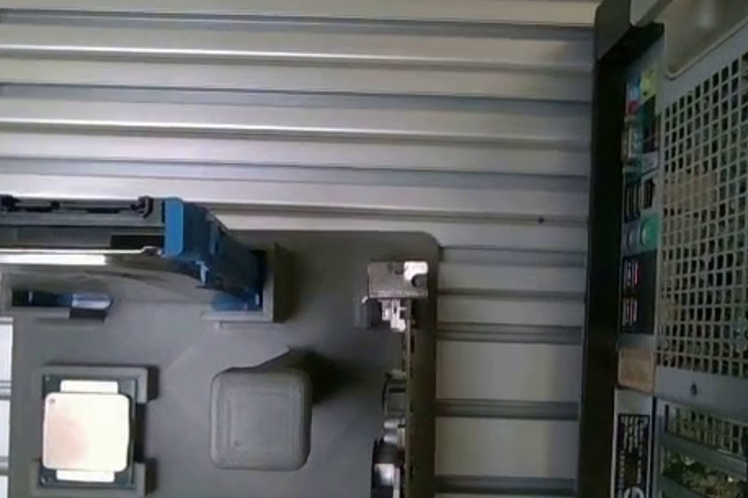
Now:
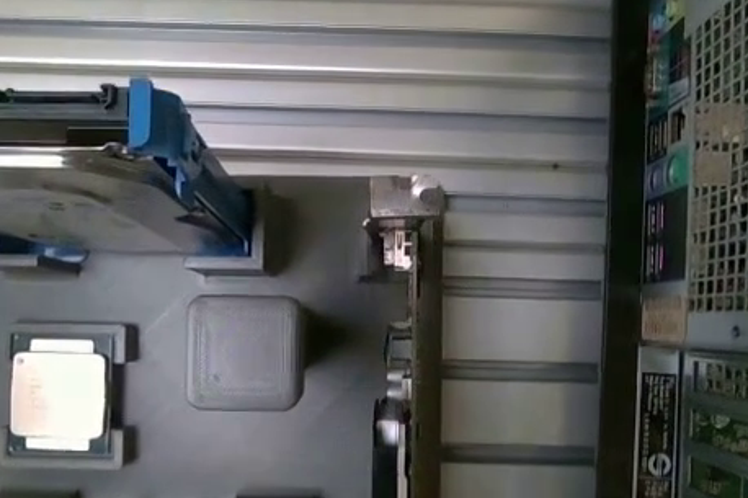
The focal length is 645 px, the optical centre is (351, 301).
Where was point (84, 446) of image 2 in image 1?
[109, 478]
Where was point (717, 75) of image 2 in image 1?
[682, 154]
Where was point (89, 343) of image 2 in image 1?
[114, 384]
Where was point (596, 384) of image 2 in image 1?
[577, 423]
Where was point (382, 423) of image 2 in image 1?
[380, 466]
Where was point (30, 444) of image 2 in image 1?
[60, 476]
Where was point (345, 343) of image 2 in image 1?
[348, 383]
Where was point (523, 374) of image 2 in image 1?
[510, 412]
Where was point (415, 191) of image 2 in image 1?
[407, 276]
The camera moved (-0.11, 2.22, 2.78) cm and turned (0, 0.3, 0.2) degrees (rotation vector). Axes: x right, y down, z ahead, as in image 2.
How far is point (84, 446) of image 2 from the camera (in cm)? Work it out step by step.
In image 1: (109, 478)
Lens distortion: small
With the camera's turn undone = (109, 478) rotated by (0, -0.3, -0.2) degrees = (106, 479)
Disparity in y = 479 - 446 = 33 px
Pixels from centre = 479 - 301 = 178 px
Depth = (focal length * move down - pixels from centre * move ahead) / disparity = (645 * 2.22 - 178 * 2.78) / 33 = (1431.9 - 494.84) / 33 = 937.06 / 33 = 28.4 cm
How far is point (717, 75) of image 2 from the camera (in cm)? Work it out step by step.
In image 1: (682, 154)
Lens distortion: small
With the camera's turn undone = (682, 154) rotated by (0, -0.3, -0.2) degrees = (677, 153)
Disparity in y = 153 - 75 = 78 px
Pixels from centre = 153 - 301 = -148 px
Depth = (focal length * move down - pixels from centre * move ahead) / disparity = (645 * 2.22 - (-148) * 2.78) / 78 = (1431.9 - (-411.44)) / 78 = 1843.34 / 78 = 23.6 cm
